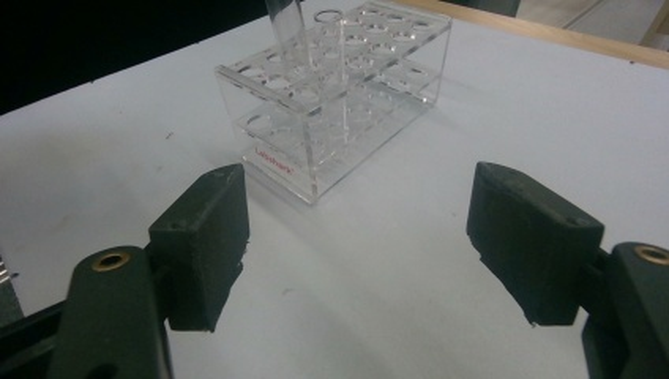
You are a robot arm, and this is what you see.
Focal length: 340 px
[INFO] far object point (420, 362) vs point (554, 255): Point (420, 362).
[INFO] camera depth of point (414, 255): 19.7 centimetres.
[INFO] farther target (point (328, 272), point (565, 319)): Point (328, 272).
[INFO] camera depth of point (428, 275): 18.7 centimetres.
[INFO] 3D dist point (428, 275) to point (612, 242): 11.0 centimetres.
